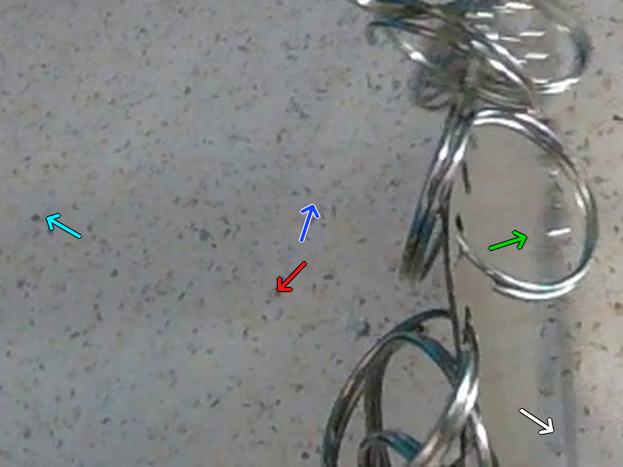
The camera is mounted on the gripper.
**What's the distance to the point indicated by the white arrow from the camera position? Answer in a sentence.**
The distance between the lens and the point indicated by the white arrow is 21.7 cm.

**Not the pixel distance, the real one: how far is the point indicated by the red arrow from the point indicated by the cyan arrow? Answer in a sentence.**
The point indicated by the red arrow and the point indicated by the cyan arrow are 11.5 cm apart.

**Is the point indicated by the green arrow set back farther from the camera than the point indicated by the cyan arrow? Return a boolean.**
False

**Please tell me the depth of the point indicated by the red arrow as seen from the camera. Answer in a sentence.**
Relative to the camera, the point indicated by the red arrow sits at a depth of 27.2 cm.

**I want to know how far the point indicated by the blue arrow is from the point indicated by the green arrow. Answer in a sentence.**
The estimated distance from the point indicated by the green arrow to the point indicated by the blue arrow is 7.4 cm.

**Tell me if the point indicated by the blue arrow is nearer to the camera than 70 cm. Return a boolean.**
True

